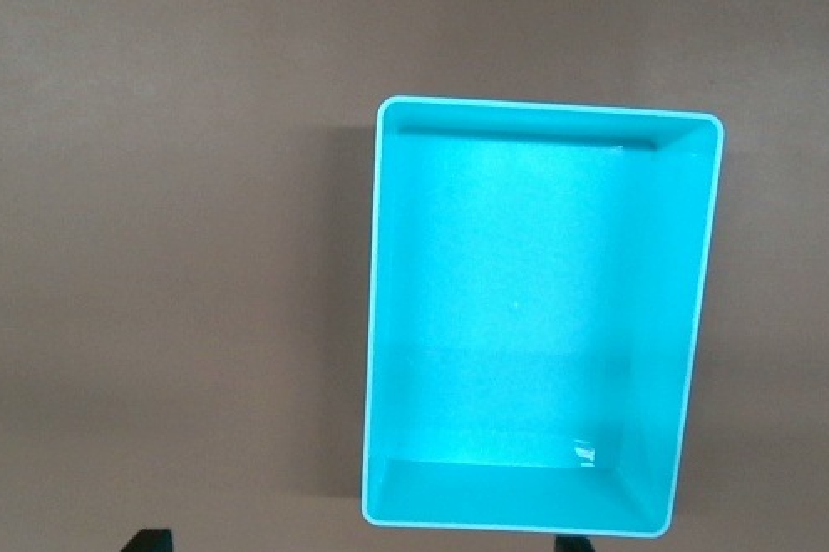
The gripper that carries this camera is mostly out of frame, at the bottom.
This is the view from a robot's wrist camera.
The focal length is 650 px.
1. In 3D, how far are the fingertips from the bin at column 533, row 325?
From the end effector fingertips to the bin at column 533, row 325 it is 43.4 centimetres.
